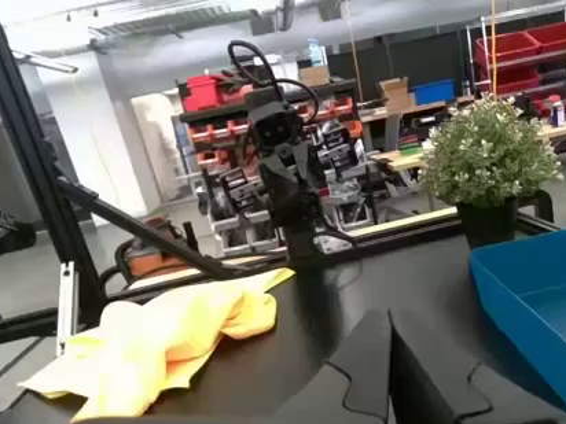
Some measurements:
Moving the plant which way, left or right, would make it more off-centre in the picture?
Right.
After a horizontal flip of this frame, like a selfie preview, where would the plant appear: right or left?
Left.
